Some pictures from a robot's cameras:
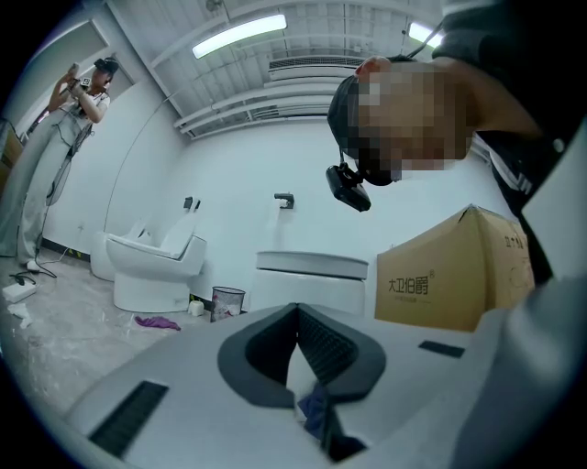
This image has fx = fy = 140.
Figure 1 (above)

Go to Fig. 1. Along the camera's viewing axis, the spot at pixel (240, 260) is 1135 millimetres out.
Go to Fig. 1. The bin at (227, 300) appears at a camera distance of 776 millimetres.
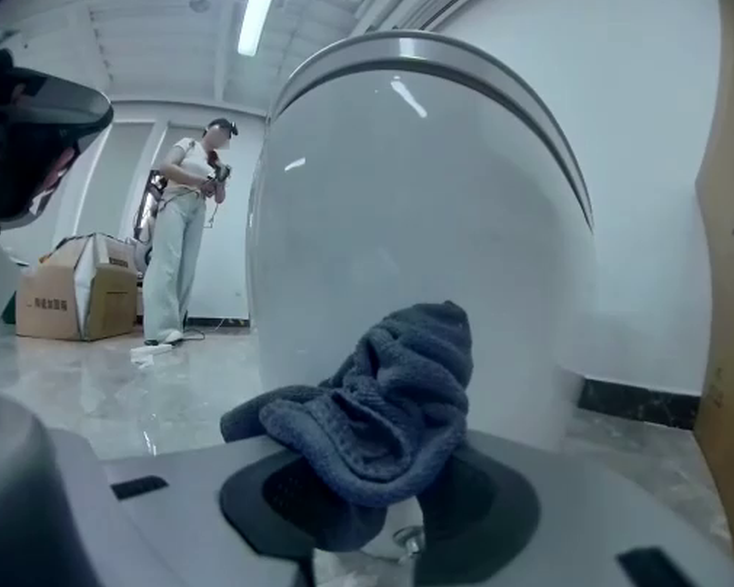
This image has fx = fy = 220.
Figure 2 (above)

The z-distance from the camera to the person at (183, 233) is 1458 millimetres.
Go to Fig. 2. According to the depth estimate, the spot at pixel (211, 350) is 1108 millimetres from the camera.
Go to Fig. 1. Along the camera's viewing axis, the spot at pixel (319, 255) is 259 millimetres out.
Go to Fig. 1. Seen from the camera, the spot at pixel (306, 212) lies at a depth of 1193 millimetres.
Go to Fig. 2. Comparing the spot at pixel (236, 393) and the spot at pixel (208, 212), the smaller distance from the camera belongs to the spot at pixel (236, 393).
